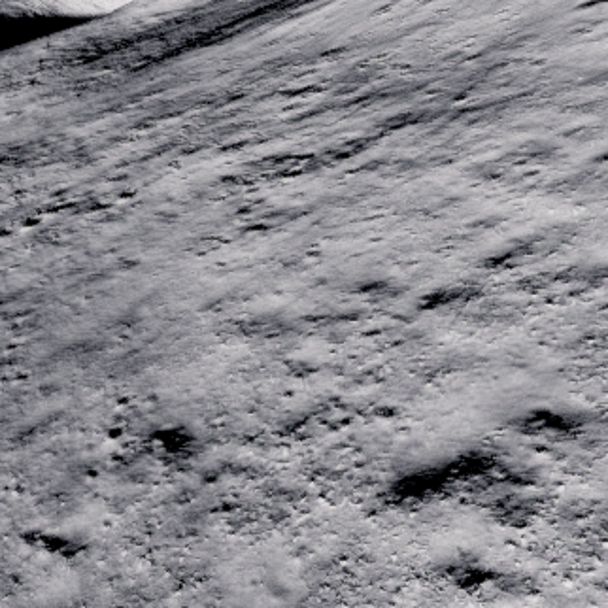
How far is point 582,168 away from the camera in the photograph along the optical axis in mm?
10058

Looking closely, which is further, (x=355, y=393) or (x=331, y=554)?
(x=355, y=393)

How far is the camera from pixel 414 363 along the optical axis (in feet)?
29.4

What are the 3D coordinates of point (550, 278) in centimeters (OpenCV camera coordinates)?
(371, -41, 881)

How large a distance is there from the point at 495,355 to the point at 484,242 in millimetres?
2471

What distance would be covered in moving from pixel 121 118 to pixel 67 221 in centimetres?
962

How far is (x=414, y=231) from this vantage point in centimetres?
1115

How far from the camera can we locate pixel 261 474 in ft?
29.2

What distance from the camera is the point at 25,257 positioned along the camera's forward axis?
736 inches

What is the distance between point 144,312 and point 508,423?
28.0ft

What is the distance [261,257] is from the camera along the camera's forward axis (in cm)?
1294

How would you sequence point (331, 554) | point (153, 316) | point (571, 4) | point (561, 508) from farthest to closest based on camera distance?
1. point (571, 4)
2. point (153, 316)
3. point (331, 554)
4. point (561, 508)

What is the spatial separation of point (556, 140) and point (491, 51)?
16.3ft

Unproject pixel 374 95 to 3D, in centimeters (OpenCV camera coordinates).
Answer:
(200, -586, 1619)

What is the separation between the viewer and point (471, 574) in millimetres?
6626

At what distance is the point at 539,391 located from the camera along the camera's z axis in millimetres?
7656

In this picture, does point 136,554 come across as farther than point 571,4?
No

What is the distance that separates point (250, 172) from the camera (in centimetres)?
1631

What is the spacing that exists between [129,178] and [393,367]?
14.3m

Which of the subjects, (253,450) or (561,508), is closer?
(561,508)

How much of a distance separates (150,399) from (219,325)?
71.3 inches

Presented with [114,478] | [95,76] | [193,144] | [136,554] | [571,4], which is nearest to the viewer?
[136,554]

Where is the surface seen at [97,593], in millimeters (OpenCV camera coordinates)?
(-2679, 3747, 8724)
